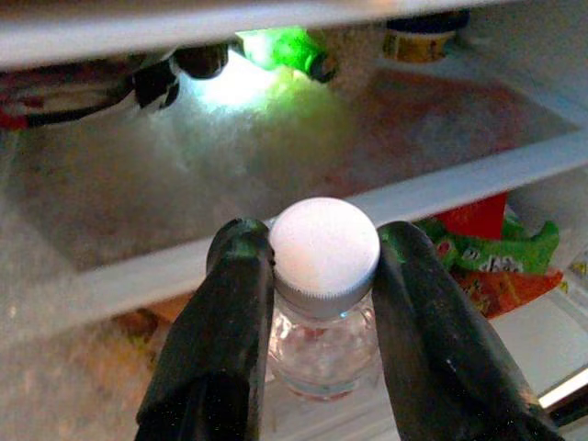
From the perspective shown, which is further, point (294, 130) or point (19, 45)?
point (294, 130)

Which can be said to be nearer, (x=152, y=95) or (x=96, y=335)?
(x=96, y=335)

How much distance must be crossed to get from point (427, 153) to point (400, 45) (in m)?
0.181

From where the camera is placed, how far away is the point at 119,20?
103mm

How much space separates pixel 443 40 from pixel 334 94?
0.158 m

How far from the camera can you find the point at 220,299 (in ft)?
0.220

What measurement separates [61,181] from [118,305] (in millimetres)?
152

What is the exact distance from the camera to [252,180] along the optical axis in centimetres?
31.2

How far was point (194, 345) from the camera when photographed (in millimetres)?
60

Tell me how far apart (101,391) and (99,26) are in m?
0.179

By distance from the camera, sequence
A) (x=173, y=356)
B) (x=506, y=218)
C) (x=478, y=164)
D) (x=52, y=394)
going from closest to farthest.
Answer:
(x=173, y=356)
(x=52, y=394)
(x=478, y=164)
(x=506, y=218)

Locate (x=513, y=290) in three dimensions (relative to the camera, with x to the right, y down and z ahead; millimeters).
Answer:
(257, 86, 437)

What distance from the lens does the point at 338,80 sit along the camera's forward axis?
1.307 feet

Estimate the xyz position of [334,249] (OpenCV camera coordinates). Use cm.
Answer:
(0.9, 0.7, 8.9)

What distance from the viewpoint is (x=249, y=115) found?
379mm

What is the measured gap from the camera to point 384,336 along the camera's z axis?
87mm

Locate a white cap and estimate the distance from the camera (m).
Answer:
(324, 246), 0.090 m

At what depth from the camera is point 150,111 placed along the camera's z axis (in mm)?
370

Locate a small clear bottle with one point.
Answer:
(324, 354)
